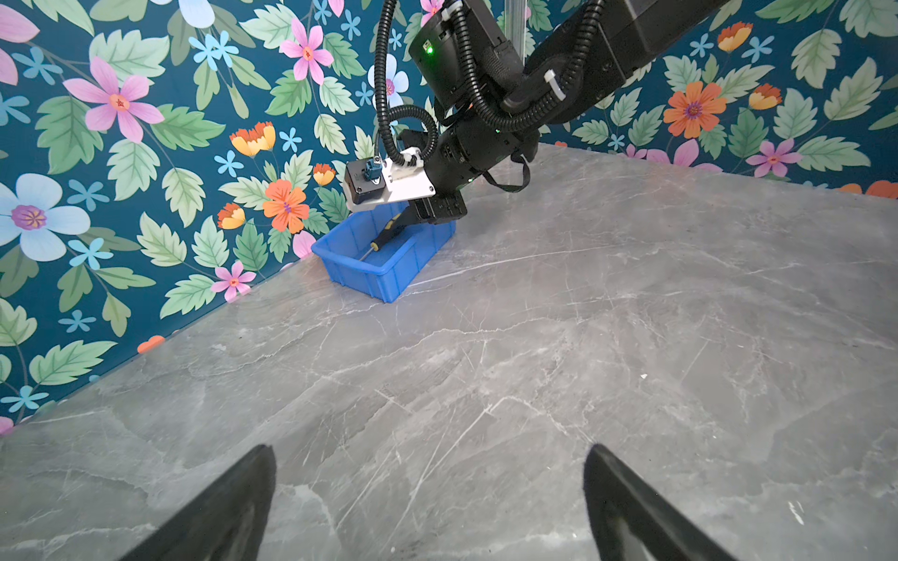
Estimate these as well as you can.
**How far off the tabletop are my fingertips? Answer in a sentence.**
I'd estimate 7.3in.

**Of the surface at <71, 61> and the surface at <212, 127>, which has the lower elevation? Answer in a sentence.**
It's the surface at <212, 127>.

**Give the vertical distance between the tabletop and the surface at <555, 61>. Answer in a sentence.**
It's 9.5in up.

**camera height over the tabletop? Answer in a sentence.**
The camera is at 11.2in.

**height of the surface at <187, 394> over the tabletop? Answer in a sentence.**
Its height is 0.0in.

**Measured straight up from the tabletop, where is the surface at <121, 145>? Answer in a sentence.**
Its height is 8.7in.

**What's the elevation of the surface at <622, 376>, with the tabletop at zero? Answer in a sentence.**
It's 0.0in up.

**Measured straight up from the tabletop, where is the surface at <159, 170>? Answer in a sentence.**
It's 7.3in up.

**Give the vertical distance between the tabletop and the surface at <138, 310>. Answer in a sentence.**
Its height is 1.6in.

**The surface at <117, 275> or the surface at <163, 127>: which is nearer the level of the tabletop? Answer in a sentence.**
The surface at <117, 275> is lower.

